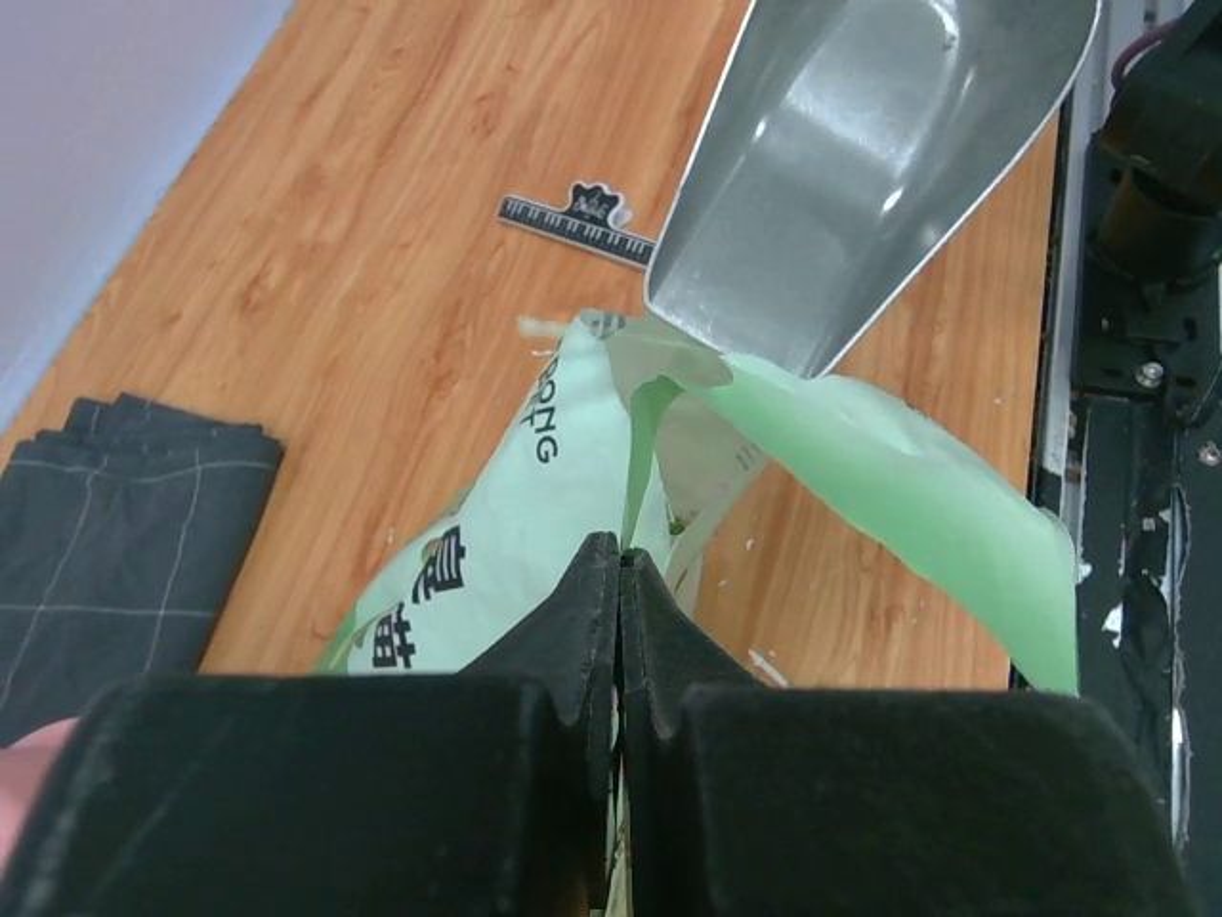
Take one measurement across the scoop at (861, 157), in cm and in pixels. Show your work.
Real size: about 7.5 cm
Edge pixels: (712, 100), (978, 202)
Size in the image = sqrt((978 - 712)^2 + (202 - 100)^2) = 285 px
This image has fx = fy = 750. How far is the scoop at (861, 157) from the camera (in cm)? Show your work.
Depth = focal length * real size / size in the image = 750 * 7.5 / 285 = 19.7 cm
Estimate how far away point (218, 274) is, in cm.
59.4
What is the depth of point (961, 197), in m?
0.197
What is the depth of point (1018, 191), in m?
0.481
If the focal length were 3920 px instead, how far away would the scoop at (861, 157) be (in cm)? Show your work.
Depth = focal length * real size / size in the image = 3920 * 7.5 / 285 = 103.2 cm
